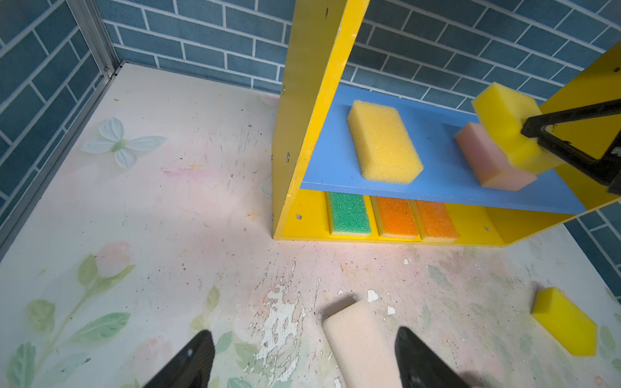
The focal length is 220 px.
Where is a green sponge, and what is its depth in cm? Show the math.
Pixel: (348, 216)
Edge pixels: (328, 216), (366, 211)
Apparent size = √((366 - 328)² + (216 - 211)²) = 38 px
Real size ≈ 7.1 cm
Distance = focal length · real size / apparent size = 220 · 7.1 / 38 = 41.1 cm
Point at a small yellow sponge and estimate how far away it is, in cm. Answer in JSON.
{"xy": [389, 159], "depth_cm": 25.4}
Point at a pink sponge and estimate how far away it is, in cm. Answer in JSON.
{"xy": [496, 174], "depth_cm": 29.8}
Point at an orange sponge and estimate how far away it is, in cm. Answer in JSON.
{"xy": [391, 209], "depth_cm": 40.9}
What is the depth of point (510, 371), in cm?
34.9
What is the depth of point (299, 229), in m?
0.363
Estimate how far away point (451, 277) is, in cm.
40.9
